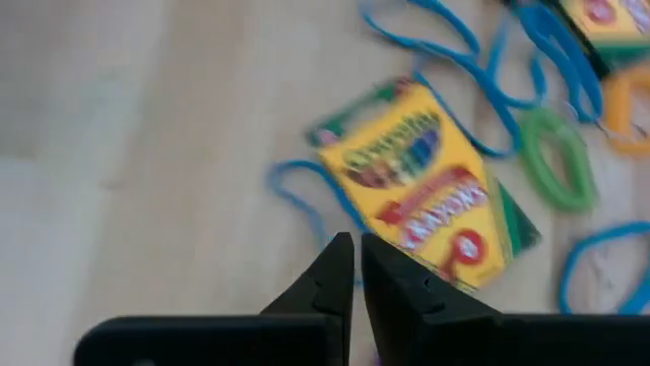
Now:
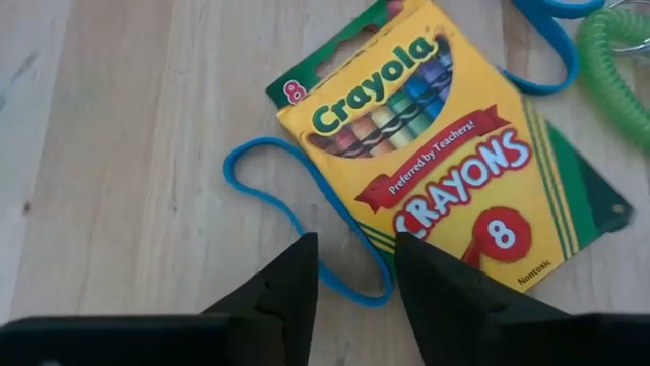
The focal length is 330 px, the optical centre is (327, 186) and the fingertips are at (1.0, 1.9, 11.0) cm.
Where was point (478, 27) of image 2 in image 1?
[456, 103]
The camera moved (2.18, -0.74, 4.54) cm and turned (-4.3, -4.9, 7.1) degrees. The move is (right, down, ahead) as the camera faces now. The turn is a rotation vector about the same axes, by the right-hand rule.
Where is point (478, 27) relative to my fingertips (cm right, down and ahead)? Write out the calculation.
In image 1: (456, 103)
Lens distortion: small
Corrected for the turn = (456, 103) rotated by (4.3, 4.9, -7.1) degrees = (480, 54)
Shift in y = 54 - 27 = 27 px
Pixels from centre = 54 - 186 = -132 px
Depth = (focal length * move down - pixels from centre * move ahead) / shift = (330 * (-0.74) - (-132) * 4.54) / 27 = (-244.2 - (-599.28)) / 27 = 355.08 / 27 = 13.2 cm
Right of the camera = (x - centre x) * depth / focal length = (478 - 327) * 13.2 / 330 = 6.0 cm
Down from the camera = (y - centre y) * depth / focal length = (27 - 186) * 13.2 / 330 = -6.4 cm
From the fingertips = (right, down, depth) - fingertips = (6.0, -6.4, 13.2) - (1.0, 1.9, 11.0) = (5.0, -8.3, 2.2) cm
Between the fingers? no
